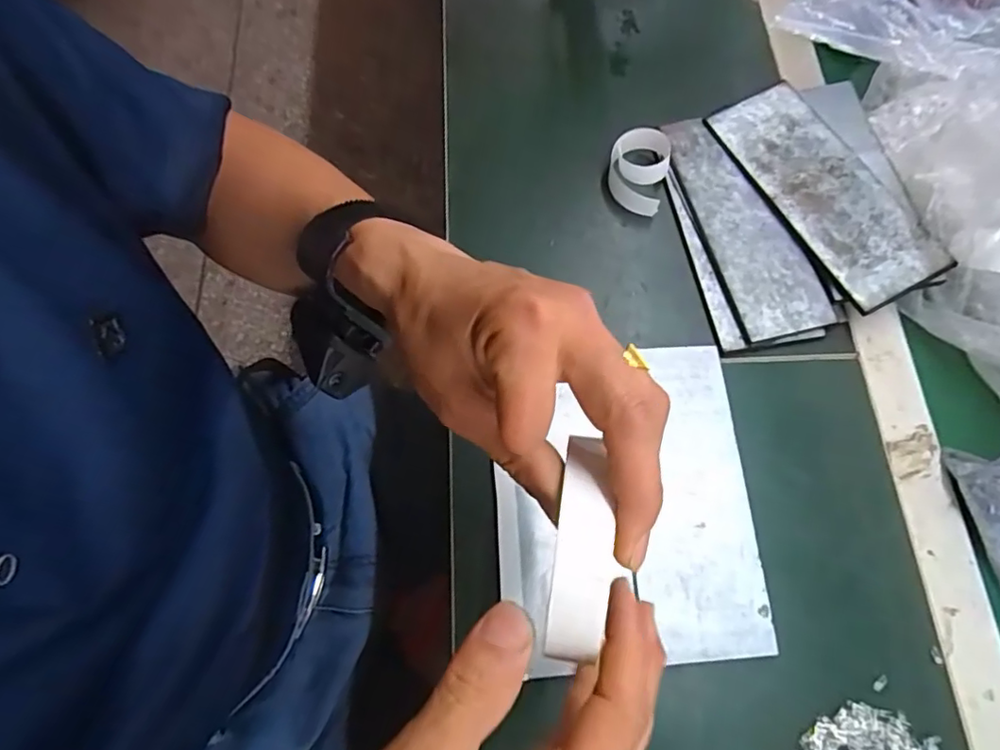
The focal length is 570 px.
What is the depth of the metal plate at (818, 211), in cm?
44.0
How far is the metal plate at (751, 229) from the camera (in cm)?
44.1
